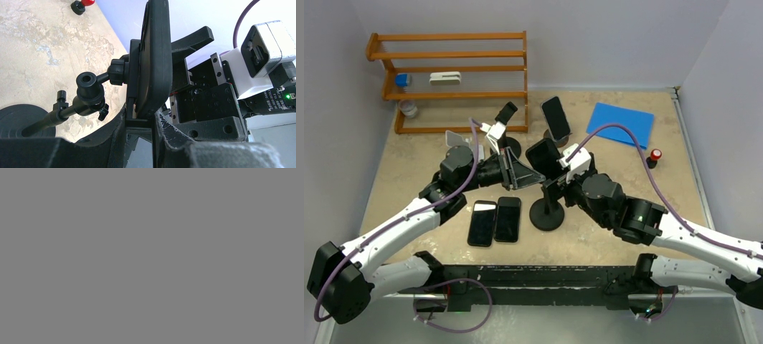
Tell the distance of the fingers tips to the phone at (155, 52). Use metres. Tell me briefly. Answer: Distance from the fingertips to the phone at (155, 52): 0.08m.
Does reaching the stand at (87, 91) mean moving the hand left or right? Answer in a sentence. Answer: The lateral correction needed for the stand at (87, 91) is to the left.
How far past the fingertips, in the pointing direction, is the stand at (87, 91)? Use metres. Answer in a sentence. Answer: Projected onto the approach axis, the distance from the fingertips to the stand at (87, 91) comes to 0.02m.
